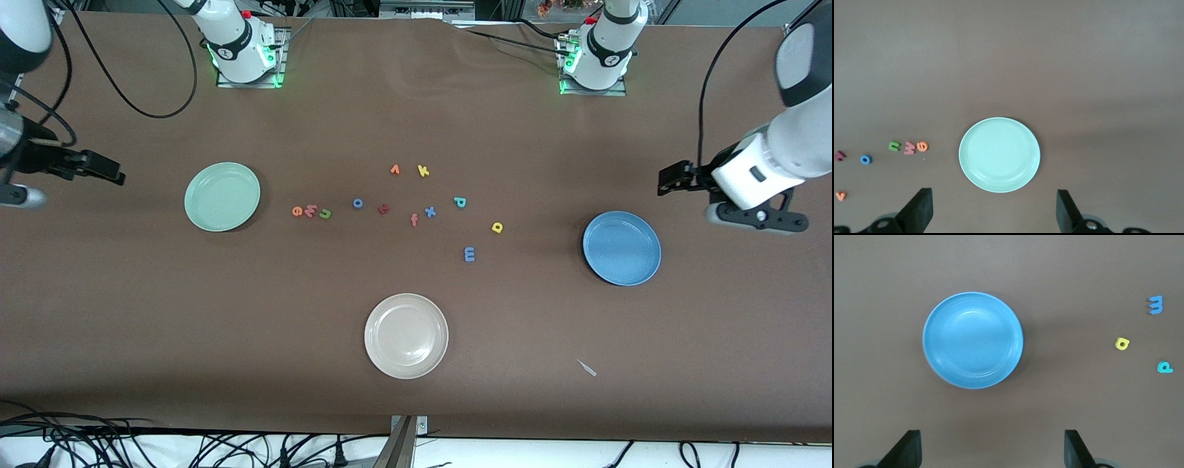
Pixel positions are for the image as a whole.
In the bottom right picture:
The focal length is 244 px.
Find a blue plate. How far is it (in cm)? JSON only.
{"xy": [973, 341], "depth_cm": 50.0}
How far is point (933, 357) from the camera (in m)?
0.489
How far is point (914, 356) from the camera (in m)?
0.507
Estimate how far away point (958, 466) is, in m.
0.572
